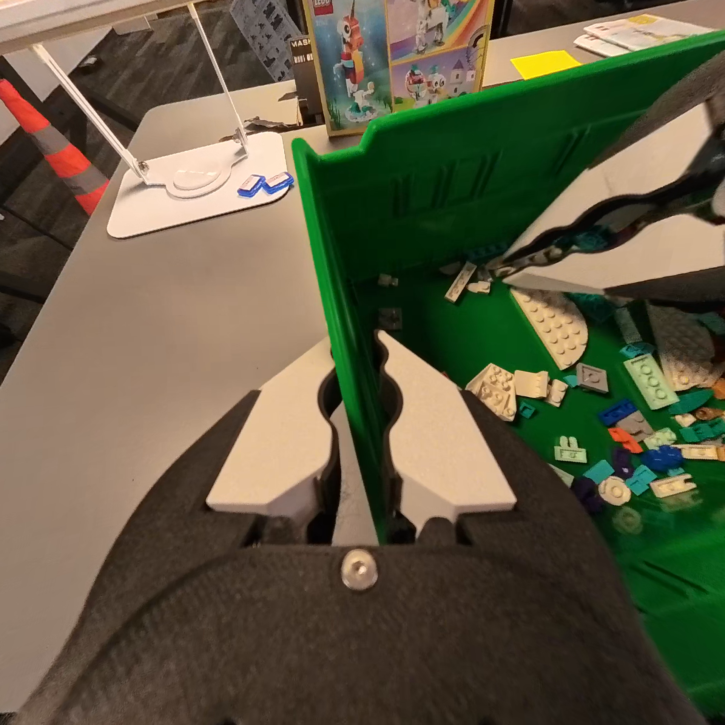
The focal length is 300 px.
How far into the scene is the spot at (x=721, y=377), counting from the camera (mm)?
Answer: Approximately 185 mm.
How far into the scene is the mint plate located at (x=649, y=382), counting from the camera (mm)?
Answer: Approximately 186 mm.
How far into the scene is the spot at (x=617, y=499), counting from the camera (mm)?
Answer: Approximately 170 mm.
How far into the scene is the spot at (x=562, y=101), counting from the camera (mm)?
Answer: Approximately 138 mm.
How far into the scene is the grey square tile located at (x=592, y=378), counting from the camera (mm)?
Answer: Approximately 187 mm.
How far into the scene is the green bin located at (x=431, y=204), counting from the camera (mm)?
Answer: Approximately 174 mm.
